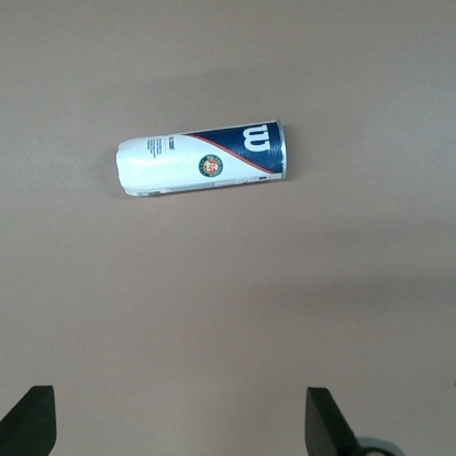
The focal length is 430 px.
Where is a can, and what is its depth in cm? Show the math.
Location: (234, 155)
Endpoints: (119, 170), (284, 148)
Span in the image = sqrt((284 - 119)**2 + (170 - 148)**2) = 166 px
Real span ~ 20.6 cm
Depth = focal length * real span / span in the image = 430 * 20.6 / 166 = 53.4 cm
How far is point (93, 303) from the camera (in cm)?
63.1
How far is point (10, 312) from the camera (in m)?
0.64
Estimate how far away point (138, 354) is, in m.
0.64
